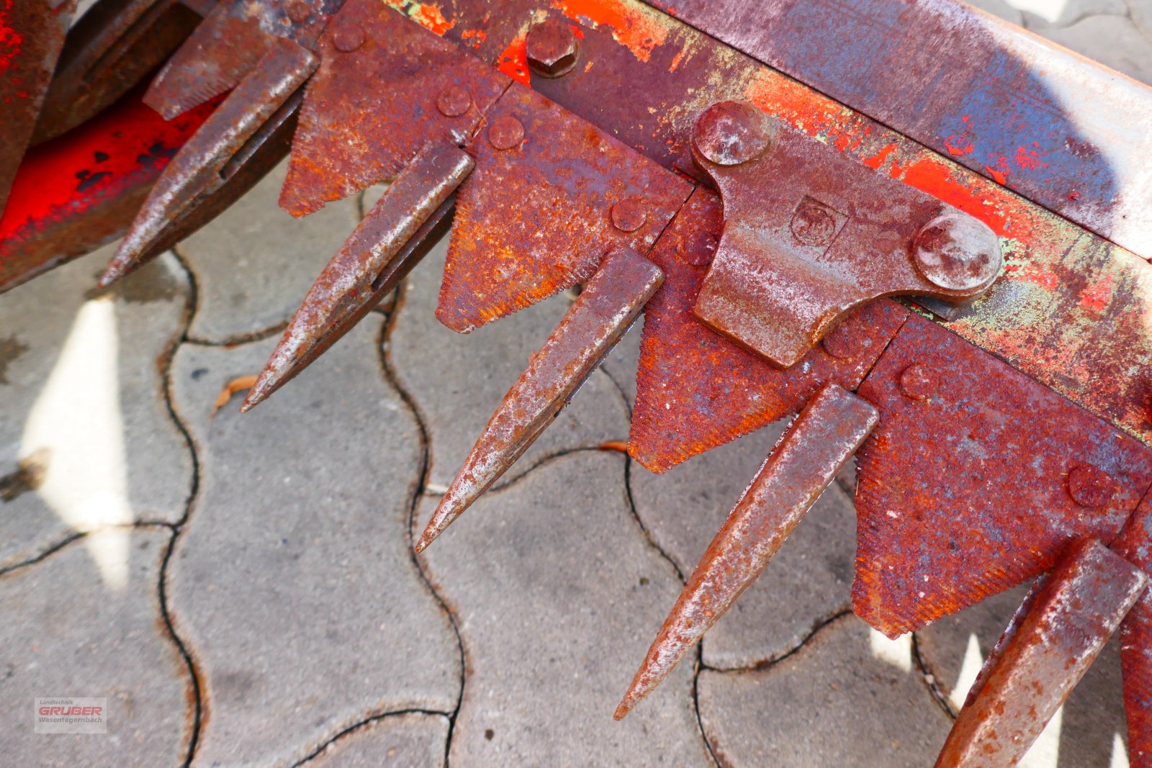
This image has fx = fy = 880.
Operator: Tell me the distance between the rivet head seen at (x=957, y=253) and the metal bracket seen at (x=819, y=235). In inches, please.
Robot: 1.5 in
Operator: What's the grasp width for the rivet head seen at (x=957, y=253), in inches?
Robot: 1.0 in
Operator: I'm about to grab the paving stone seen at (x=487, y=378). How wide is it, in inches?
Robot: 4.9 in
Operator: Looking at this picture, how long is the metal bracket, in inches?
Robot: 3.8 in
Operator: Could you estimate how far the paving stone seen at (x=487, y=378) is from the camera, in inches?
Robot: 16.9 in
